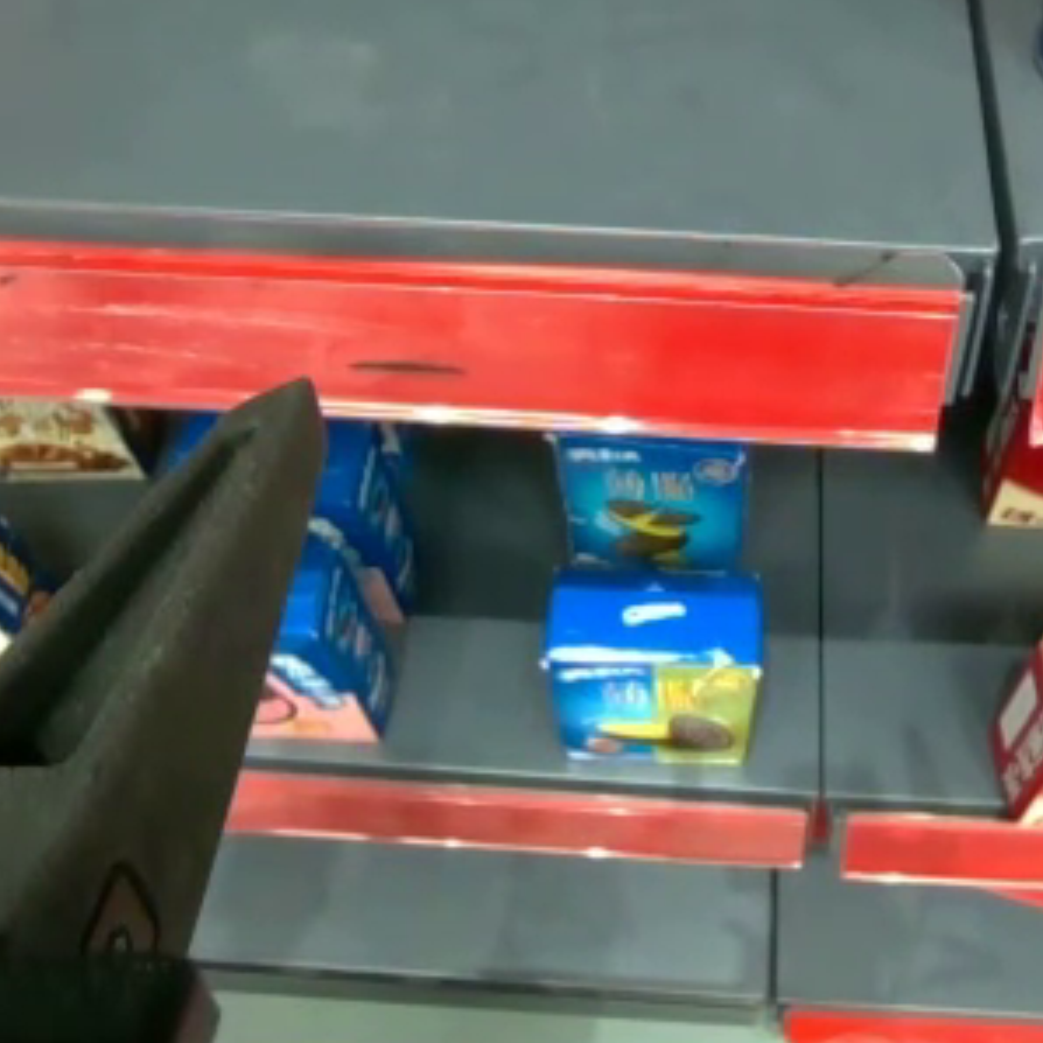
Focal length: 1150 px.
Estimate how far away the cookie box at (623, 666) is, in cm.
51.4
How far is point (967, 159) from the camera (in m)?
0.29
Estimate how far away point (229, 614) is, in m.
0.10
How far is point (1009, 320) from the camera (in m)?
0.29
